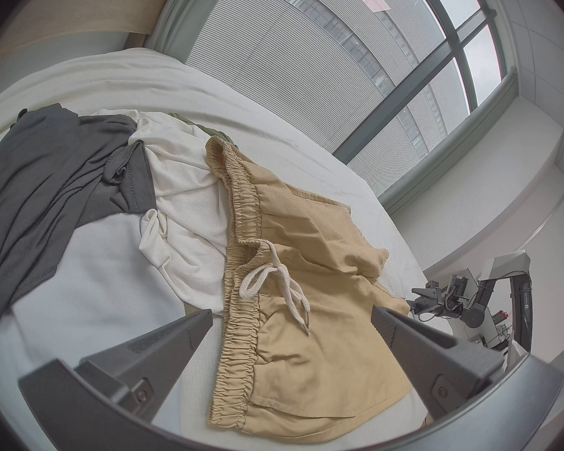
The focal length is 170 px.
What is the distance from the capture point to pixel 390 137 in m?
1.239

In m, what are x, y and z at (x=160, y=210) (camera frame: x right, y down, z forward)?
(-0.117, -0.014, 0.144)

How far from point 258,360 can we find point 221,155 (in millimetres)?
227

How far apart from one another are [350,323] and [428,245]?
195.3cm

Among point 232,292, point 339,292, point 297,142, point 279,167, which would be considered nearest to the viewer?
point 232,292

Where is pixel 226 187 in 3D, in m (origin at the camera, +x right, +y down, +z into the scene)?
(-0.061, -0.041, 0.181)

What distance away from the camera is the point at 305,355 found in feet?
0.508

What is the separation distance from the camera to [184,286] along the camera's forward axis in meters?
0.131

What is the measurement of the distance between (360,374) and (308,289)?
0.157 m

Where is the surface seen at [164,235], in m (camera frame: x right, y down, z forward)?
(-0.105, 0.009, 0.136)

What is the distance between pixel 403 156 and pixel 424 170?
11.44 inches

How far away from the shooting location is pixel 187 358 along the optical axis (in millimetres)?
62

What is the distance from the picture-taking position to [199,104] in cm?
38.7

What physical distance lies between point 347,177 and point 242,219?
947 mm

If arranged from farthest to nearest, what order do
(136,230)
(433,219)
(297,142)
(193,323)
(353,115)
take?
(433,219)
(353,115)
(297,142)
(136,230)
(193,323)

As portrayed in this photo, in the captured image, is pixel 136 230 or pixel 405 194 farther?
pixel 405 194

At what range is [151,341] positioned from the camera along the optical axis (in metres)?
0.048

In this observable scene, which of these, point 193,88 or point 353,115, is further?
point 353,115

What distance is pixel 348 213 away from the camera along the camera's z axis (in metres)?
0.526

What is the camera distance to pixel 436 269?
150.3cm

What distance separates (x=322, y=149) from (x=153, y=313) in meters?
1.179

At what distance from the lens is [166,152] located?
160mm

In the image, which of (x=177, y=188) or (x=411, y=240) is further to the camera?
(x=411, y=240)
